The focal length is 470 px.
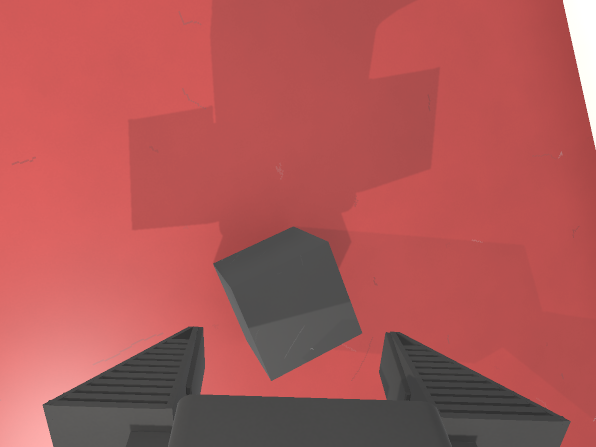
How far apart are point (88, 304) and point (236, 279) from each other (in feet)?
0.237

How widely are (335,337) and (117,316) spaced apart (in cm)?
9.8

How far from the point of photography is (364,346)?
0.832ft

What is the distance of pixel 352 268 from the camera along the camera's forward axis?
0.245 metres

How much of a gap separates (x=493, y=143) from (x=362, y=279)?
0.102m

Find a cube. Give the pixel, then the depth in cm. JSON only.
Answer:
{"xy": [288, 299], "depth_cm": 18.8}

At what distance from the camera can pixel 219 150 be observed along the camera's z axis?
0.214 metres

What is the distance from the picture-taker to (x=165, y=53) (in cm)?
20.0

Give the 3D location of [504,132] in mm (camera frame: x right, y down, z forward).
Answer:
(110, -49, 264)

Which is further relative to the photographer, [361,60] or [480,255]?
[480,255]

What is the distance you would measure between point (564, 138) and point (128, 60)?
0.237 metres

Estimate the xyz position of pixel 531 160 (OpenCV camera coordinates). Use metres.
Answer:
(0.128, -0.035, 0.272)

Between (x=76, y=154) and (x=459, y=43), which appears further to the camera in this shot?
(x=459, y=43)

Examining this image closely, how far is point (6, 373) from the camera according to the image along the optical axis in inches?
7.70

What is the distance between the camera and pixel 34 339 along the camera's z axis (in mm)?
198

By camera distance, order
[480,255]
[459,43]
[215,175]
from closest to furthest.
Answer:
[215,175]
[459,43]
[480,255]

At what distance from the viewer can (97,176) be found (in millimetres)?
197

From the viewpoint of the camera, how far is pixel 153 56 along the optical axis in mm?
198
